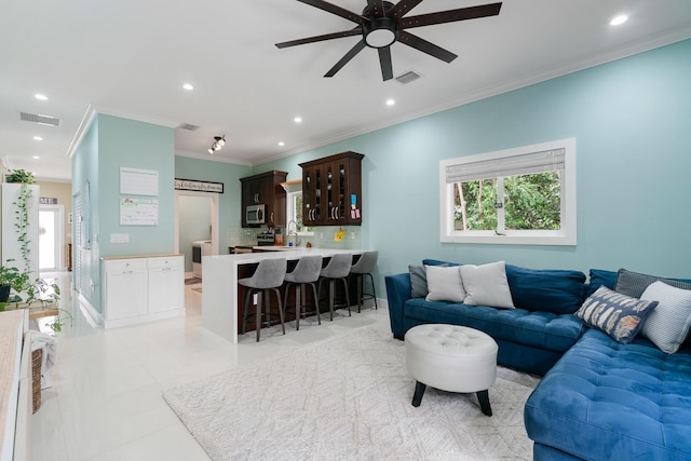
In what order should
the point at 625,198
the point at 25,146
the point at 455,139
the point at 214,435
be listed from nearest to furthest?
the point at 214,435, the point at 625,198, the point at 455,139, the point at 25,146

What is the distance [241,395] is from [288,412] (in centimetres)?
45

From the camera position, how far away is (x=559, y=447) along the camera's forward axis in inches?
57.1

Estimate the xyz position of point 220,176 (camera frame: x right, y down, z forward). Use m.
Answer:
(-2.81, -1.22, 7.37)

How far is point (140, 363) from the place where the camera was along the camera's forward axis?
10.1 ft

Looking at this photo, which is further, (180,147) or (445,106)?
(180,147)

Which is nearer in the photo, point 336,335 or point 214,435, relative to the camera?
point 214,435

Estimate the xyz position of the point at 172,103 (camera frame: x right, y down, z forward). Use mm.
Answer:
(-2235, -1643, 4211)

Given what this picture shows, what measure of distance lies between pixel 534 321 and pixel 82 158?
6.85 m

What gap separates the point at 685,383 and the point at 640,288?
1.04m

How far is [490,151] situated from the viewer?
3.93m

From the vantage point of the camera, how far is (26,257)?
4988 mm

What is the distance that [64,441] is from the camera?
6.44 feet

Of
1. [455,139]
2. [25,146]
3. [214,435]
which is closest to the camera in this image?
[214,435]

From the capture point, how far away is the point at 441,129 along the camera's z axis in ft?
14.4

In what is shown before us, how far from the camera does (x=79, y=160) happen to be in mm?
5781

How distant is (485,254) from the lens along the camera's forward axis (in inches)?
157

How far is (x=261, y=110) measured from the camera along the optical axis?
15.1 ft

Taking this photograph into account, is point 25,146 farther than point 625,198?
Yes

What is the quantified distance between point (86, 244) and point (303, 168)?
3648mm

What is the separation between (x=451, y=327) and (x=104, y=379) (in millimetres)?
2923

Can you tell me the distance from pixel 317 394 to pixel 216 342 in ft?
5.54

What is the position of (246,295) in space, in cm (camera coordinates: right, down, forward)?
(-114, 75, 377)
